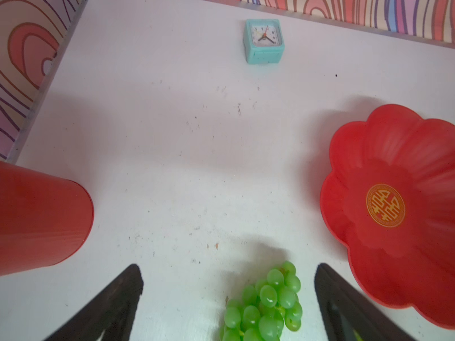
side offset from the jaws to the fruit bowl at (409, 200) = Right: 280 mm
fingertip advance needed to reach the fruit bowl = 176 mm
